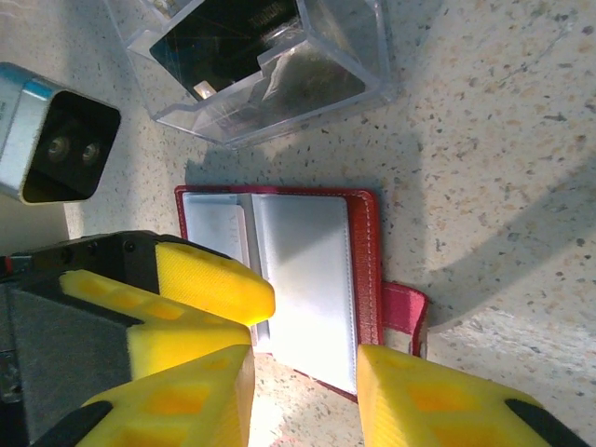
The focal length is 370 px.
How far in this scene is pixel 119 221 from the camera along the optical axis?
346 millimetres

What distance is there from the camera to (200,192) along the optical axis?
23.2cm

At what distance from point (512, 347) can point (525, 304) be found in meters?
0.018

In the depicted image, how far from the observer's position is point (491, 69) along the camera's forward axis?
0.114 metres

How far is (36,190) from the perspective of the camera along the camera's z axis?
13.1 cm

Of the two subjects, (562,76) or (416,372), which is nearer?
(416,372)

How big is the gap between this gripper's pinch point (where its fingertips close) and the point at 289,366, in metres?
0.133

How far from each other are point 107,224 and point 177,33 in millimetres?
277

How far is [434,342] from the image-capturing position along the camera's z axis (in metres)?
0.148

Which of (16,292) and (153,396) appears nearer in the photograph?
(153,396)

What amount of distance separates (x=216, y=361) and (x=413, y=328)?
9.8 cm

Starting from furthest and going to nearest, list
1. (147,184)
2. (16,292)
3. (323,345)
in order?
1. (147,184)
2. (323,345)
3. (16,292)

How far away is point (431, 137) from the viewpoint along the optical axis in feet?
0.430

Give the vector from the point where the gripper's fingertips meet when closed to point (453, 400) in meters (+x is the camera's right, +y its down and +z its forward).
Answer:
(0.027, -0.002, -0.026)

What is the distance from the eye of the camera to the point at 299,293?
18.3 cm

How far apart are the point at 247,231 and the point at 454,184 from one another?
111 millimetres

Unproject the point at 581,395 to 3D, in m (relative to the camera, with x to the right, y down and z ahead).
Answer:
(0.091, 0.054, 0.117)

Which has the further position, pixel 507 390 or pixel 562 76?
pixel 562 76

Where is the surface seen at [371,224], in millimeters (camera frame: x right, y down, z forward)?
(29, -1, 148)

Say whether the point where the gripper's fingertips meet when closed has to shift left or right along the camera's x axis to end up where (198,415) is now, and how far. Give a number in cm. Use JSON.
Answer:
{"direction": "left", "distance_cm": 1.8}

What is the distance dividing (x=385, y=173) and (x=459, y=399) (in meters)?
0.097

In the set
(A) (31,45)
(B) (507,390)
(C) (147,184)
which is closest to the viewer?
(B) (507,390)

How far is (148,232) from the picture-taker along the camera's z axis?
0.608 ft

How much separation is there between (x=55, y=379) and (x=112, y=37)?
0.269 metres

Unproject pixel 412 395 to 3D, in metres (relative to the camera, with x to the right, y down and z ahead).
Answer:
(0.021, 0.031, 0.067)

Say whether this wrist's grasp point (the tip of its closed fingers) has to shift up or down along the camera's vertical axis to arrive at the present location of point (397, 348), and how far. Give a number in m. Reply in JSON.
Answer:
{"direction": "down", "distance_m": 0.019}

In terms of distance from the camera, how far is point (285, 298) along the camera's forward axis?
19.1 centimetres
